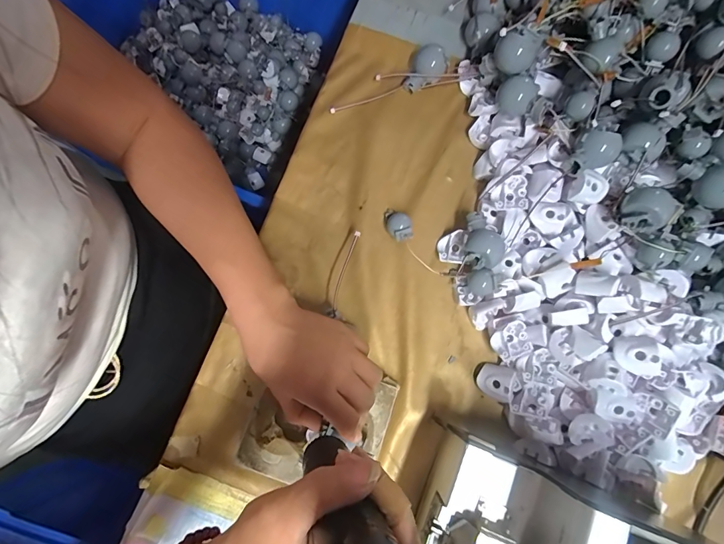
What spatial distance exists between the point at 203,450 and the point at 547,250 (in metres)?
0.367

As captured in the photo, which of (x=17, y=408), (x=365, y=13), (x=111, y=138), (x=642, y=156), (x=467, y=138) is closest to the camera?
(x=17, y=408)

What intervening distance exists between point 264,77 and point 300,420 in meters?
0.678

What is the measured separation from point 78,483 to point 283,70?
99.6 centimetres

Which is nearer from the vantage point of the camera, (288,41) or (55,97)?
(55,97)

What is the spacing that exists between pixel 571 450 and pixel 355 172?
0.327 meters

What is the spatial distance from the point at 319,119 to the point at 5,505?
3.084ft

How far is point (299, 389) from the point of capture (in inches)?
11.15

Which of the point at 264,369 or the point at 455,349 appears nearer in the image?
the point at 264,369

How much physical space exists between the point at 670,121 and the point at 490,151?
14.7 cm

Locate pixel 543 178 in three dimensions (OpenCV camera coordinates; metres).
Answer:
(0.170, -0.087, 0.369)

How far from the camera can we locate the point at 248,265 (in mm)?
307

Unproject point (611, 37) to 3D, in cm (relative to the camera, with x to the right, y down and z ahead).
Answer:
(23.5, -22.0, 37.1)

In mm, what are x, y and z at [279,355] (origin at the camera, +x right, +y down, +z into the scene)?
(-60, 61, 286)

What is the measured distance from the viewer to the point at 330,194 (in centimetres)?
41.6

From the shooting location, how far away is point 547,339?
354 millimetres

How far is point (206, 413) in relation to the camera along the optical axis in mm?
366

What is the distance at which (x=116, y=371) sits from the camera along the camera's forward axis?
0.346 m

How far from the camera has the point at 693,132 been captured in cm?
35.3

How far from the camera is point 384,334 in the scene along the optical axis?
1.263ft

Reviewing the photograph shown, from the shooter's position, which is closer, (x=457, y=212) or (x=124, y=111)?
(x=124, y=111)

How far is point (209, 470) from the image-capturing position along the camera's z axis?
35.3 centimetres

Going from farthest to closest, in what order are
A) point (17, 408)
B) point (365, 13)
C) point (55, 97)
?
point (365, 13) > point (55, 97) > point (17, 408)
